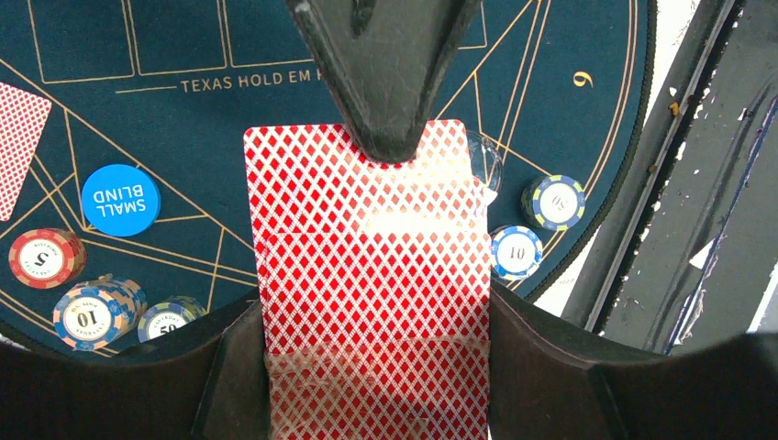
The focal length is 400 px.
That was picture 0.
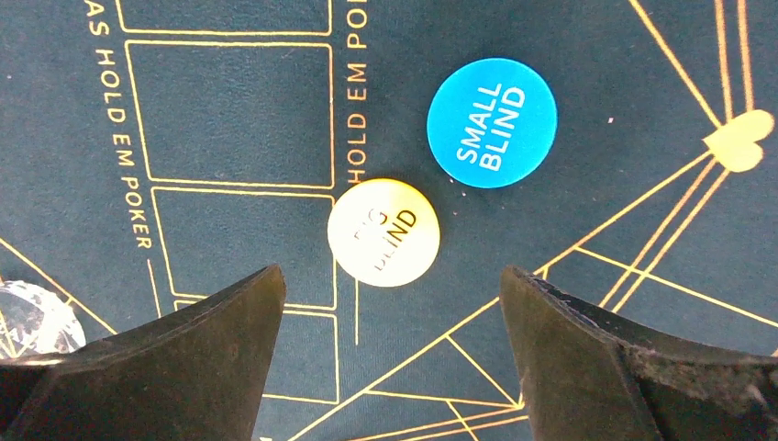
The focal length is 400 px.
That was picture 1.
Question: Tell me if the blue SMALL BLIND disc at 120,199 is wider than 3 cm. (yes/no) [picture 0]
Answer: Yes

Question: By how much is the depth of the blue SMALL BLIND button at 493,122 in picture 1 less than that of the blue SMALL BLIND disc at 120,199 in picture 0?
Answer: 11.4 cm

